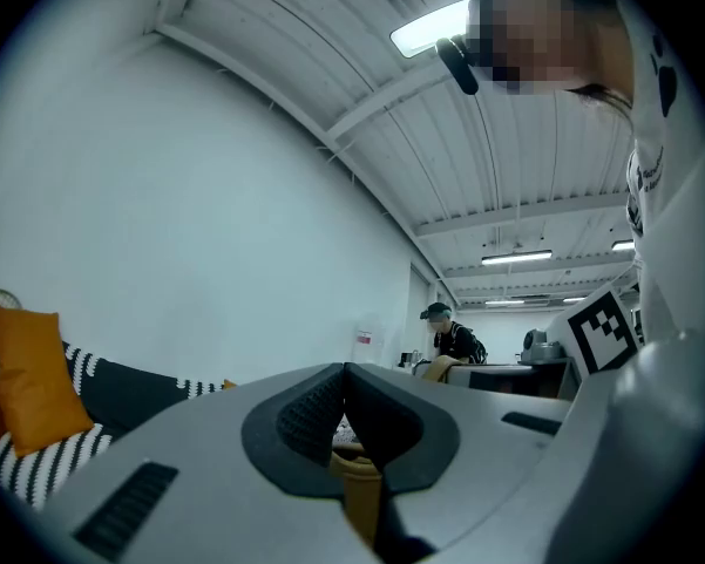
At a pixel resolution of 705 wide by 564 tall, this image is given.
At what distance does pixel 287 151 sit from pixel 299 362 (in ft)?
5.927

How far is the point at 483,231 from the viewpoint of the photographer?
2598 millimetres

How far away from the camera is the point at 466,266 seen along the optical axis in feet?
12.838

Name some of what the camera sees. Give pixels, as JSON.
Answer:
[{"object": "strip light", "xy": [427, 28]}]

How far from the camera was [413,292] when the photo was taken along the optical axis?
3.588 meters

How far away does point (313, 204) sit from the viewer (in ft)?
4.956

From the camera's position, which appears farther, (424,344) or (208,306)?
(424,344)

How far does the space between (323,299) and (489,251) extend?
3495 mm

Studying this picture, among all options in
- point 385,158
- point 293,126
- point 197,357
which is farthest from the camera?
point 385,158

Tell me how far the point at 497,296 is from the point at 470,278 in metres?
1.334

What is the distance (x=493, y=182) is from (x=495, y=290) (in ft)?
14.083

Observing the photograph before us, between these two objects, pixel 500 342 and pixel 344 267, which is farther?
pixel 500 342

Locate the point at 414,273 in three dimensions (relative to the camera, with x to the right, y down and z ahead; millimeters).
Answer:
(1330, -173, 3698)

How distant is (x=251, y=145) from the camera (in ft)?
3.433

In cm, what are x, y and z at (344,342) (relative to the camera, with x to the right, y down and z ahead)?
(-7.7, 59.8, 168.3)

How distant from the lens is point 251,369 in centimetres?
99.8

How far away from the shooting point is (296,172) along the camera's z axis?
1.368 meters

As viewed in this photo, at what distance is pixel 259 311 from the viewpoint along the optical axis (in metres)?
1.090
